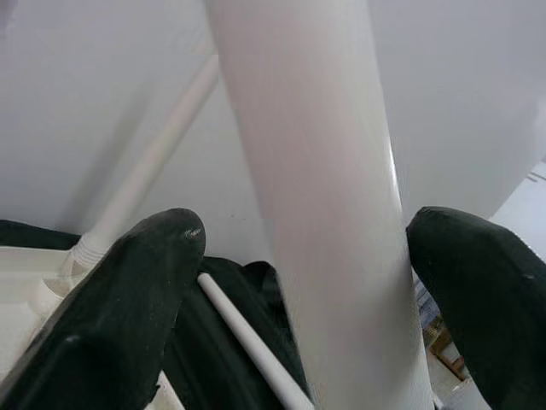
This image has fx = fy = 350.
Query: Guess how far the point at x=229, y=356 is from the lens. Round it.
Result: about 20 inches
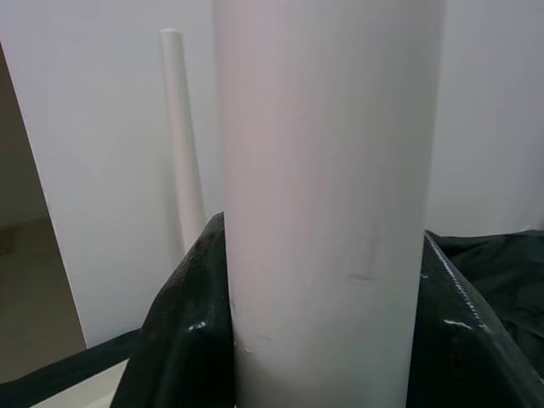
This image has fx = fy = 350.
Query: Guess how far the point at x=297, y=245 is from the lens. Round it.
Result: about 2 inches
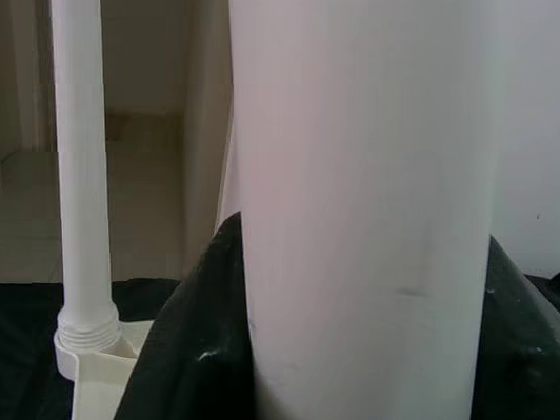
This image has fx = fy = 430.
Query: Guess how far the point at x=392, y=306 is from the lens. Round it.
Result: about 2 inches
